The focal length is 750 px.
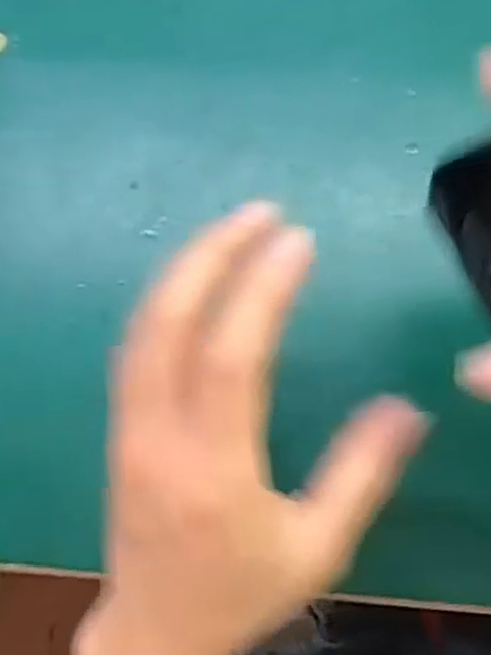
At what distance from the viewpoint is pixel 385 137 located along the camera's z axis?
354 mm

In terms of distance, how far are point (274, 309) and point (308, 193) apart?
14.7 cm

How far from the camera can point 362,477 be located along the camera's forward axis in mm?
257

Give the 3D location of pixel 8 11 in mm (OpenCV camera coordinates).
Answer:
(-125, -166, 392)

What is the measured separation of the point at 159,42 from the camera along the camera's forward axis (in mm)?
386

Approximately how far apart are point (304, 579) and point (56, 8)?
31.1 centimetres

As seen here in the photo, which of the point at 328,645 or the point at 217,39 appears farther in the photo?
the point at 328,645

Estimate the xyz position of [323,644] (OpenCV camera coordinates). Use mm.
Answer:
(45, 182, 437)

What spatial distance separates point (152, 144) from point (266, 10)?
0.10m

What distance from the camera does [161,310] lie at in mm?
236

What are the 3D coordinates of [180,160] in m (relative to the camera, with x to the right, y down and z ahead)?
(-0.032, -0.081, 0.363)

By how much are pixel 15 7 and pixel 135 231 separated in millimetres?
144

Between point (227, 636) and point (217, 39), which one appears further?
point (217, 39)

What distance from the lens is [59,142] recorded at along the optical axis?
0.37 metres

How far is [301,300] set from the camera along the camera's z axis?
0.36 metres

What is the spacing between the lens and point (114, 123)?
36.9 centimetres

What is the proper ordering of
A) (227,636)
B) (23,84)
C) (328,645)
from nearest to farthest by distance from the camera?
(227,636) → (23,84) → (328,645)

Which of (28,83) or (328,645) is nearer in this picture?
(28,83)

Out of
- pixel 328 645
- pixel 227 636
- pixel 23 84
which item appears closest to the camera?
pixel 227 636

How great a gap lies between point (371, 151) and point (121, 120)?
0.403 ft

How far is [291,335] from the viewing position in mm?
358

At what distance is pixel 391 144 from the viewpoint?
1.158 ft
